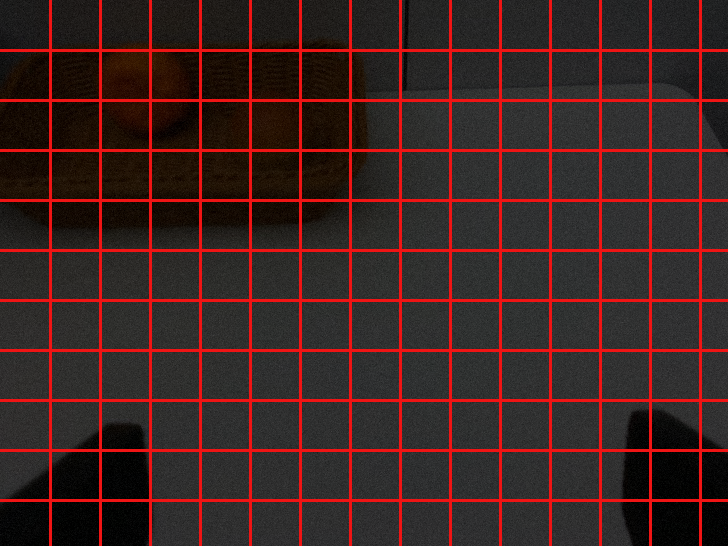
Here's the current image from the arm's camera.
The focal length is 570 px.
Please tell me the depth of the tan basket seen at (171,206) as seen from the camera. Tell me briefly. Measured from the camera, the tan basket seen at (171,206) is 452 mm away.
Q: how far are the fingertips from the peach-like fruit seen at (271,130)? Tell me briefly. The peach-like fruit seen at (271,130) is located 388 mm from the end effector's fingertips.
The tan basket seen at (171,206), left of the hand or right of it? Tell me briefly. The tan basket seen at (171,206) is positioned to the gripper's left.
